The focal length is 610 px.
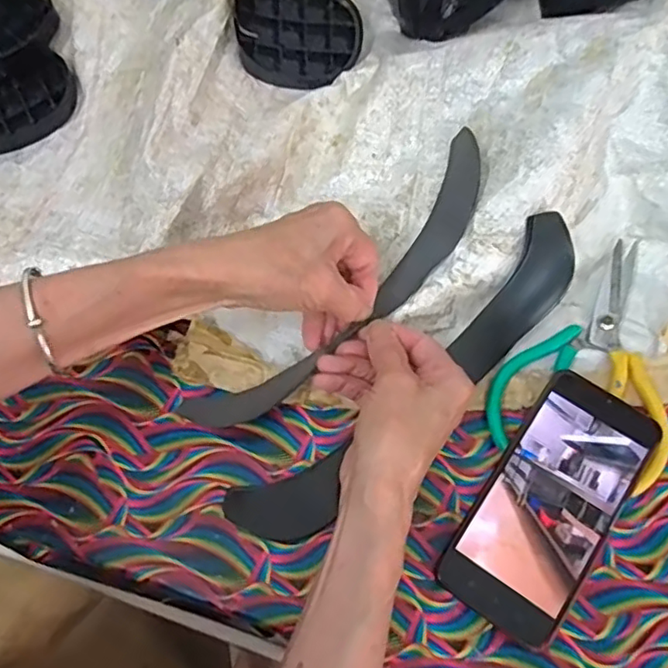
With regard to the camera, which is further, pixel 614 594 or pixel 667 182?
pixel 667 182

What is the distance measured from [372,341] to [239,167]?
0.17m

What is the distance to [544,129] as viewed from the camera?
1.395 feet

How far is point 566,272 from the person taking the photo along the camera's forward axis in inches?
16.82

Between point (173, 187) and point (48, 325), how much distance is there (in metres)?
0.17

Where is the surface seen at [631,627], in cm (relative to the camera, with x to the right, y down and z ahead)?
(17.9, 17.6, 36.6)

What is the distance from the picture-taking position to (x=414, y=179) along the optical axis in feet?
1.54

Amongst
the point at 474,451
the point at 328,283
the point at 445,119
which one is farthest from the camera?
the point at 445,119

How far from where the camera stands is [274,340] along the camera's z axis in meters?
0.45

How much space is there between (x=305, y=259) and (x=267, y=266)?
0.083ft

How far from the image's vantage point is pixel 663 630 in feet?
1.20

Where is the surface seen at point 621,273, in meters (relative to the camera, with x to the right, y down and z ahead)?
(0.212, -0.044, 0.454)

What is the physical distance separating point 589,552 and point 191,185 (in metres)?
0.36

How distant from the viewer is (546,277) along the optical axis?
428 mm

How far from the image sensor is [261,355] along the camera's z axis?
1.471 ft

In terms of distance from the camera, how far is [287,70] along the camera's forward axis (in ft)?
1.70

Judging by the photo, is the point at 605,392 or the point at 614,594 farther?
the point at 605,392

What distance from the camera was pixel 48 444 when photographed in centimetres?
41.6

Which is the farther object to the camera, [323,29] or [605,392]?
[323,29]

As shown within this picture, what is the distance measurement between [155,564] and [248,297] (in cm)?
17.9

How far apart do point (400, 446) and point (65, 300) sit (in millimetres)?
193

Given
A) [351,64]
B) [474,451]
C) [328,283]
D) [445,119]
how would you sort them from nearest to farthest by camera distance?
1. [328,283]
2. [474,451]
3. [445,119]
4. [351,64]

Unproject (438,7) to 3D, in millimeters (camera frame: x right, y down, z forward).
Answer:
(84, -264, 499)
